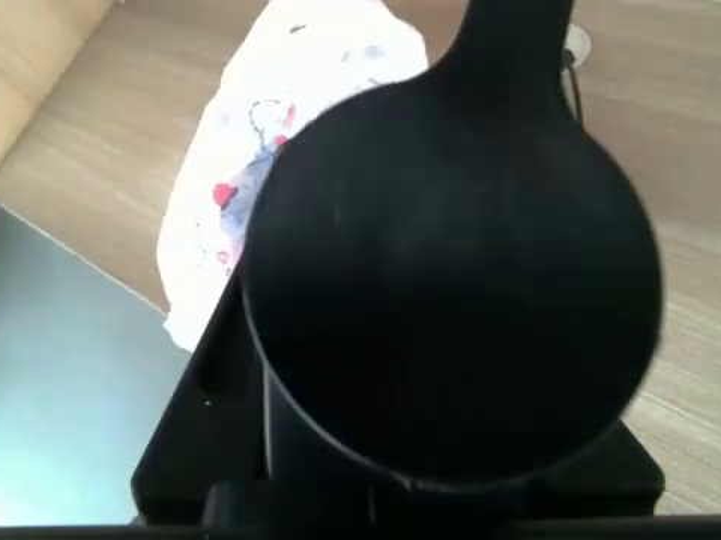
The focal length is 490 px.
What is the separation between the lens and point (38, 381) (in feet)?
4.379

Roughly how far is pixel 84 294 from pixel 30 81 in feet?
3.019

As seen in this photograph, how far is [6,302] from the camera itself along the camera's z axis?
1451 millimetres

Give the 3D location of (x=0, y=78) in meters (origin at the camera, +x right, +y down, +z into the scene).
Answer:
(-0.461, -0.247, 0.590)

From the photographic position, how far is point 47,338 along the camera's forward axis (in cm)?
137.5

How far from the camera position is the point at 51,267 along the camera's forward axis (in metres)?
1.455

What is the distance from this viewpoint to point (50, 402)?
4.281 feet

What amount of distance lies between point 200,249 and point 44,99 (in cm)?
40.9

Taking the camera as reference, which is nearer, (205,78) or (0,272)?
(205,78)

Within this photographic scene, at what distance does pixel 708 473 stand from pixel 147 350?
123.5 centimetres

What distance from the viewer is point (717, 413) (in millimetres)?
364

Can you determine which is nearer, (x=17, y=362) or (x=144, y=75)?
(x=144, y=75)

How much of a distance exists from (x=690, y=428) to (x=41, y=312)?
158.6 cm

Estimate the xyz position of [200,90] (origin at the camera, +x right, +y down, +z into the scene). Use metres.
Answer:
(-0.192, -0.217, 0.578)

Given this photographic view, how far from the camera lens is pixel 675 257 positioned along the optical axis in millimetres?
404

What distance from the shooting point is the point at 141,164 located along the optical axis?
0.564 meters

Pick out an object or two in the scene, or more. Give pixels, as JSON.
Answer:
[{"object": "black frying pan", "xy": [452, 257]}]
